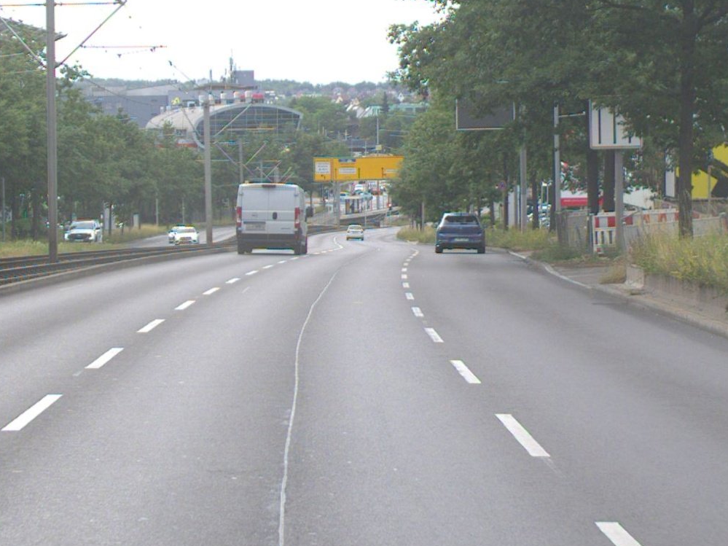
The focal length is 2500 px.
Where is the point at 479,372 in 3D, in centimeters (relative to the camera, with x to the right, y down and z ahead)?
(110, 93, 2374)

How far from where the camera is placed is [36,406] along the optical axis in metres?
19.1

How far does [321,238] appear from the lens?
77.6 metres

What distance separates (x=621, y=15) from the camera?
156ft

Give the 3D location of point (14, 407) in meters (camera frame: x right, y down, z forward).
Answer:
(-2.69, 1.03, 19.18)

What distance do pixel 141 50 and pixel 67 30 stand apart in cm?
216

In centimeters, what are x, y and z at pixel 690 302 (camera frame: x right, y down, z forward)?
(479, 43, 3682)

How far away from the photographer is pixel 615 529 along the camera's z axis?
12414mm

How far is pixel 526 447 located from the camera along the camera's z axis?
1643cm

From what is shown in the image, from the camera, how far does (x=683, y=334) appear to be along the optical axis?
30961 millimetres

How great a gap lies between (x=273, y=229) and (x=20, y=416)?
5923 centimetres

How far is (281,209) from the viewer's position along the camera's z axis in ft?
255

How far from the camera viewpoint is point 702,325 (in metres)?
31.7

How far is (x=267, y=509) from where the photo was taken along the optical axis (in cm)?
1289
